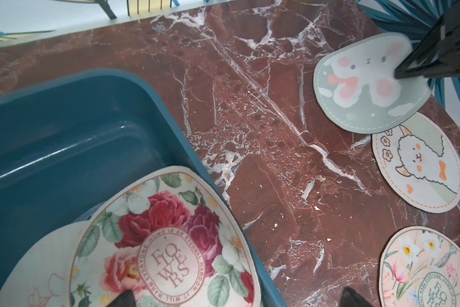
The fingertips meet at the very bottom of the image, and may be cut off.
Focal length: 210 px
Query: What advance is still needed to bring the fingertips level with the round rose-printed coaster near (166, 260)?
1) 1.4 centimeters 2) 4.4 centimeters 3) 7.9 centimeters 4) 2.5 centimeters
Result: 3
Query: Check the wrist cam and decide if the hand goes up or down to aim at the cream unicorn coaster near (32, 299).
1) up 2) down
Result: 2
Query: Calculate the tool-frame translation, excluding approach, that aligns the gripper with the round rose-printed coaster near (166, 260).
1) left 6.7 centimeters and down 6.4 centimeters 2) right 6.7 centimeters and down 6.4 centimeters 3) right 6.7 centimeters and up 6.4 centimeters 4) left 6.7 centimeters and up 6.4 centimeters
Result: 1
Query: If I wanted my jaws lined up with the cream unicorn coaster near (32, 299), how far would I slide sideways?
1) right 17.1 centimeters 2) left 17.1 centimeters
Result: 2
